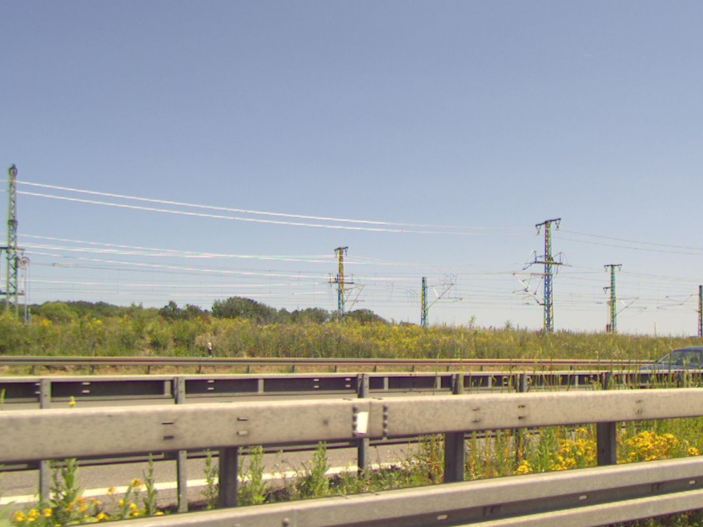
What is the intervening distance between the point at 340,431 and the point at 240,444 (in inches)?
19.2

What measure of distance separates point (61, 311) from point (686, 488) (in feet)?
97.6

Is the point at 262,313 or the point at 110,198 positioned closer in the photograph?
the point at 262,313

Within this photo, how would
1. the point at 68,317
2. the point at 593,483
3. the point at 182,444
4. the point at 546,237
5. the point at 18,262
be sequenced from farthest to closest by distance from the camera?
the point at 546,237 > the point at 18,262 > the point at 68,317 > the point at 593,483 > the point at 182,444

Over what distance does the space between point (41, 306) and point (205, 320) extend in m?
7.06

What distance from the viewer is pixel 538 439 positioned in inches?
273

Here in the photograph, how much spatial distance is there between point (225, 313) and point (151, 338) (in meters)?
4.48

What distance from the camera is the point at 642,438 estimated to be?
5575 millimetres

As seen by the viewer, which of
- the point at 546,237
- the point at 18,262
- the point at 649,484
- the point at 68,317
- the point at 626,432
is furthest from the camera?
the point at 546,237

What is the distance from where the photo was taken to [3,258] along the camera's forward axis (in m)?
43.3

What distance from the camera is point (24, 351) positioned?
2412cm

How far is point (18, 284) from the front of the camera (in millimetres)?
44496

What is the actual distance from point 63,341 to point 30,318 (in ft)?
7.54

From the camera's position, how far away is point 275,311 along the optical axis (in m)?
35.3

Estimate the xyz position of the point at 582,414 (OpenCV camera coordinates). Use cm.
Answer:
(139, 88, 414)

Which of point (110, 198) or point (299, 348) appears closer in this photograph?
point (299, 348)

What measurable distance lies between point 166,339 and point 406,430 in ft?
94.7

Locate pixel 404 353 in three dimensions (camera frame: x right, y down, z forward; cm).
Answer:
(273, 443, 3563)

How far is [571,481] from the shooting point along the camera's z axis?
376cm

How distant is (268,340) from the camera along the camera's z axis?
32.1 meters

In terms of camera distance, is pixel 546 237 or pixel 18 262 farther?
pixel 546 237

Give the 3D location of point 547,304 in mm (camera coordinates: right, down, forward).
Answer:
(17997, 3702, 63976)

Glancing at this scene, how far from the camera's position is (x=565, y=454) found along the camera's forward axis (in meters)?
5.84
